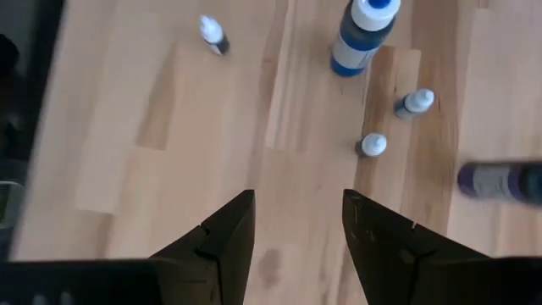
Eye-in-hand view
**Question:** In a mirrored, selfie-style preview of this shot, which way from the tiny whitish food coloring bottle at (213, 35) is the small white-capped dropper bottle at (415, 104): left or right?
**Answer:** Left.

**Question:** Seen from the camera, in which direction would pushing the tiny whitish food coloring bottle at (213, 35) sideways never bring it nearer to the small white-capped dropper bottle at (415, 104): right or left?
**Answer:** Left.

